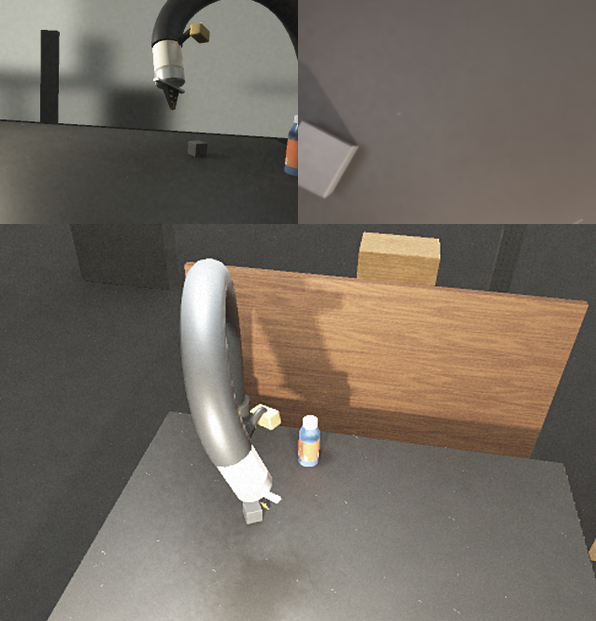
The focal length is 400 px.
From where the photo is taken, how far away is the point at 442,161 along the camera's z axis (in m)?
0.251

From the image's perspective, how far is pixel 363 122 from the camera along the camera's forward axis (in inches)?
9.70

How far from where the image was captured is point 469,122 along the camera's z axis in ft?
0.839

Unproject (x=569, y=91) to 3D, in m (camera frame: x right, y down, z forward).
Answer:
(0.084, -0.014, 0.268)

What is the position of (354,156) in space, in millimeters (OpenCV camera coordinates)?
(-56, 27, 244)

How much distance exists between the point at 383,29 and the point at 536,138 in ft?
0.397

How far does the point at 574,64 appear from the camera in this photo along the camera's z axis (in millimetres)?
270

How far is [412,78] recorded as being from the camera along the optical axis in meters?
0.253

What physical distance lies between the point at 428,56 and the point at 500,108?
5.7 cm

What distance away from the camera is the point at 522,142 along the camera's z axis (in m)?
0.260

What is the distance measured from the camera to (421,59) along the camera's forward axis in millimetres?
255

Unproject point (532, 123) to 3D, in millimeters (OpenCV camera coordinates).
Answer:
(57, 8, 262)

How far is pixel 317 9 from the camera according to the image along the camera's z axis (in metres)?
0.248

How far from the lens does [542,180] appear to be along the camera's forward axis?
259mm
